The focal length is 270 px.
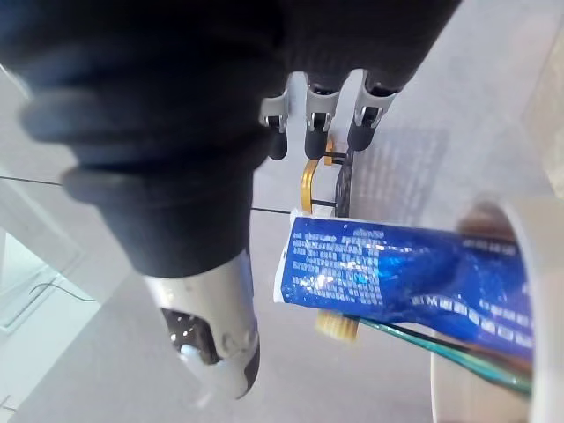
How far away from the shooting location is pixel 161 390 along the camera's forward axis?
790 mm

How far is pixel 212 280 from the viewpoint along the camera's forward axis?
0.069m

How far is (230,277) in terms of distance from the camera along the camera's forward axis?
0.233 ft

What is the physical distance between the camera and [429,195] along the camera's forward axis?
1.343ft

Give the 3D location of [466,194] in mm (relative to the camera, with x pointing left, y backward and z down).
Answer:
(-278, -386, -39)

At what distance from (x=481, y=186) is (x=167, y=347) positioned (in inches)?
36.68

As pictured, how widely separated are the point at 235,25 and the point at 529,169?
0.433 meters

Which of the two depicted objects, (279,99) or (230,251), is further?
(279,99)

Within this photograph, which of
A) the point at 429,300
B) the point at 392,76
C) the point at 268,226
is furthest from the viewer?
the point at 268,226

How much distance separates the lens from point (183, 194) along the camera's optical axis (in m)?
0.058

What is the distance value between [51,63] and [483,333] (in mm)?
139

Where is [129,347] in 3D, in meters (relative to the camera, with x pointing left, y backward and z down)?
(0.487, -0.882, 0.421)

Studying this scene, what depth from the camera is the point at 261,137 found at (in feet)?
0.215

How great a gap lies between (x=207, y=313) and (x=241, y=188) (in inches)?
1.40

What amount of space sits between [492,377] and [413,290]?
0.125 feet

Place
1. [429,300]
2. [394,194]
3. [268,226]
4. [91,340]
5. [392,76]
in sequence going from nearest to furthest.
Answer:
[392,76]
[429,300]
[394,194]
[268,226]
[91,340]

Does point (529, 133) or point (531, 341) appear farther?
point (529, 133)

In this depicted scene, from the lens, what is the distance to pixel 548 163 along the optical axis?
0.931ft

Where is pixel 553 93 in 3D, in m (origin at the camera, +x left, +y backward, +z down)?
(-0.280, -0.259, -0.128)

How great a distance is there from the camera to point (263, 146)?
6.7 centimetres

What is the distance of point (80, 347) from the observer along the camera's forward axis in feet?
2.999

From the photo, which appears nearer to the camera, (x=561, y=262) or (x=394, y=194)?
(x=561, y=262)

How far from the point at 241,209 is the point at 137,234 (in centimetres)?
2.5
